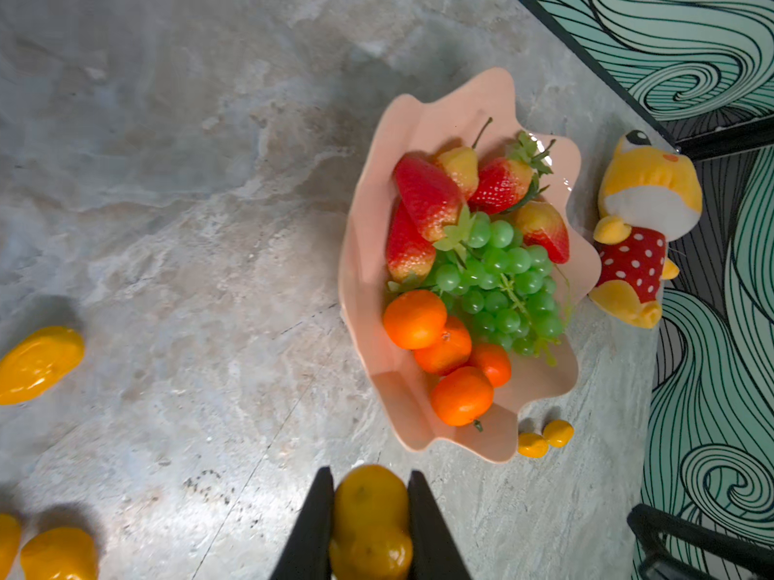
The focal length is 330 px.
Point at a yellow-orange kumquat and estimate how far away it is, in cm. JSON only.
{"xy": [370, 517], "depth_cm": 7.5}
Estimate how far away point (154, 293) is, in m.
0.18
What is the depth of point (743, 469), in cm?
48.2
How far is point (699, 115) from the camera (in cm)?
50.5
